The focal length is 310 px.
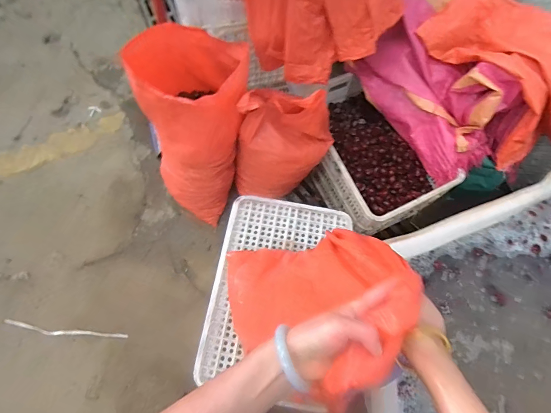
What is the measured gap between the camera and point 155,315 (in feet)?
4.300

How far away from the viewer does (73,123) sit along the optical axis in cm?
162.3

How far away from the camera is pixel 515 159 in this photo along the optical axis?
1.159 m

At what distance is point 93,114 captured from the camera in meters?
1.676

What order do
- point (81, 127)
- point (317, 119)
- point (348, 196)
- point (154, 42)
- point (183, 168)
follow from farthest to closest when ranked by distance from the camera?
1. point (81, 127)
2. point (348, 196)
3. point (183, 168)
4. point (317, 119)
5. point (154, 42)

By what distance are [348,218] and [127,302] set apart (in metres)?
0.981

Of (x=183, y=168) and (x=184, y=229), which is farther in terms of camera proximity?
(x=184, y=229)

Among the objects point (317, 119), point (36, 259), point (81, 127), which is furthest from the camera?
point (81, 127)

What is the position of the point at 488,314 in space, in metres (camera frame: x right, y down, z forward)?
(0.530, 0.270, 0.767)

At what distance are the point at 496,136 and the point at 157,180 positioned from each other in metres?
1.473

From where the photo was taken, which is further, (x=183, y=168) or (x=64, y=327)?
(x=64, y=327)

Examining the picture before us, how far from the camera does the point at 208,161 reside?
1.079m

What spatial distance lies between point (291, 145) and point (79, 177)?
46.60 inches

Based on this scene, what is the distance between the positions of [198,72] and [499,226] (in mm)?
1085

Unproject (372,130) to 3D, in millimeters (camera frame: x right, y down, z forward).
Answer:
(439, -343, 1387)

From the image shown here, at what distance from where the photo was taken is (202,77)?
1.154 m

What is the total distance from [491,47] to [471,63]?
0.077m

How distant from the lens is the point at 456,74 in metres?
1.106

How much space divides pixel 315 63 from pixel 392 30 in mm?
308

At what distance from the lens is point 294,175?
1193 mm

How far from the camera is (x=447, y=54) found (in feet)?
3.555

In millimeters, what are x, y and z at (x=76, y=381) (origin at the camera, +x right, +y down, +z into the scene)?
(-771, 676, 1193)

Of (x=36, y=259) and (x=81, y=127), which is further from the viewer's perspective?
(x=81, y=127)
